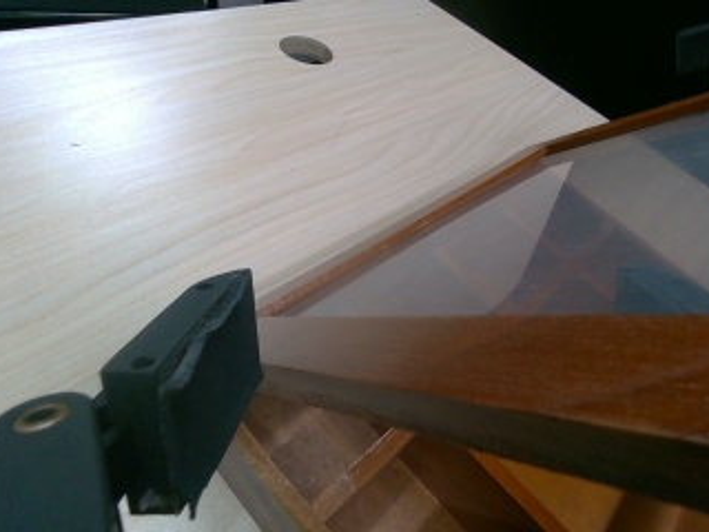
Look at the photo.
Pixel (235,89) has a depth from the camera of 38cm.
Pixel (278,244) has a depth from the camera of 29cm.
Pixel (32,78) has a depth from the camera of 33cm.
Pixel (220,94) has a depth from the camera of 37cm.
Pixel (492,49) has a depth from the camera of 55cm.
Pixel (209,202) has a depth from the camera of 30cm.
